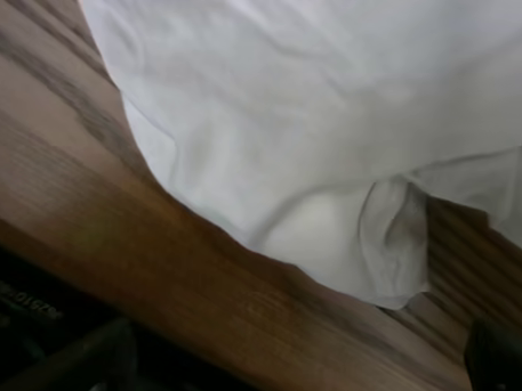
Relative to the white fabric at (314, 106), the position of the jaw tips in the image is lower.
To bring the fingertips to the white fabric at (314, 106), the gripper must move 0.2 inches to the right, 1.7 inches up and 3.2 inches forward.
